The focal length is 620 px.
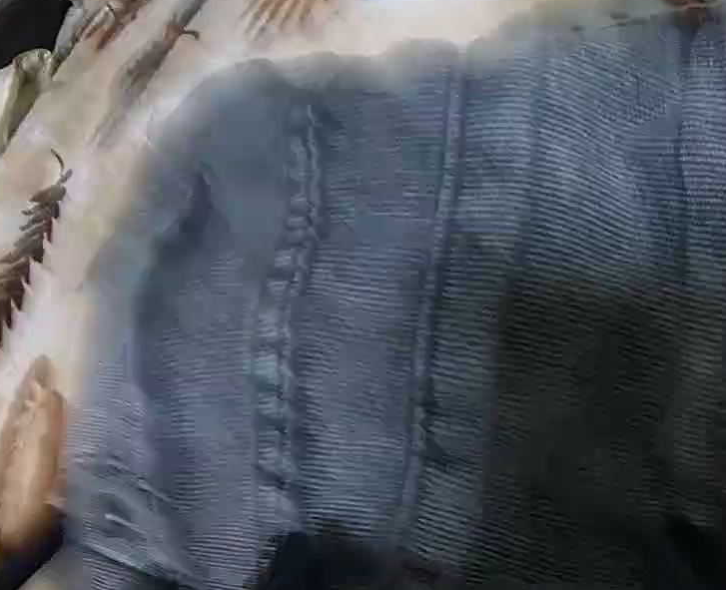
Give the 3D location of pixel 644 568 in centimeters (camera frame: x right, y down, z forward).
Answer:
(4.6, 4.5, 8.7)

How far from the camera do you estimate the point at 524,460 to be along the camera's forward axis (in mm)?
104

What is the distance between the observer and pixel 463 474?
0.108 metres

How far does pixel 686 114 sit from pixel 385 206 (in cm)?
6.3

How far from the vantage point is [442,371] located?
114 millimetres

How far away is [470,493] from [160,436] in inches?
3.45

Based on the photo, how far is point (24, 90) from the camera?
2.035 feet

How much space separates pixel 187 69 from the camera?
35.5 centimetres

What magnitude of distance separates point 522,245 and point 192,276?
8.8 cm

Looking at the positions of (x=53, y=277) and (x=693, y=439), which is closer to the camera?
(x=693, y=439)

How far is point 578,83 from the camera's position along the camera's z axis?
0.366 ft

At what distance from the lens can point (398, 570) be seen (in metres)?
0.110

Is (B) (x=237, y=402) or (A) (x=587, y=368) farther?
(B) (x=237, y=402)

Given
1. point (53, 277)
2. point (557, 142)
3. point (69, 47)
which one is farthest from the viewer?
point (69, 47)

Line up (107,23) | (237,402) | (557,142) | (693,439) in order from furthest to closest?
1. (107,23)
2. (237,402)
3. (557,142)
4. (693,439)

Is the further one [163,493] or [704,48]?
[163,493]

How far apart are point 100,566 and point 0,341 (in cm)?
31.3

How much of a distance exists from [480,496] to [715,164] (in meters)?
0.075

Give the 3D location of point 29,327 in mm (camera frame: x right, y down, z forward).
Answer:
(-233, 15, 381)

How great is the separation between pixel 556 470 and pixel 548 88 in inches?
2.92

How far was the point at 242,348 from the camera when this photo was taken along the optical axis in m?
0.139

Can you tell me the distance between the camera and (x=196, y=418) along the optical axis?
146 millimetres

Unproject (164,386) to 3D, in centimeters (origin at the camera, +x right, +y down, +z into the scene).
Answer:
(-5.3, 2.2, 15.4)
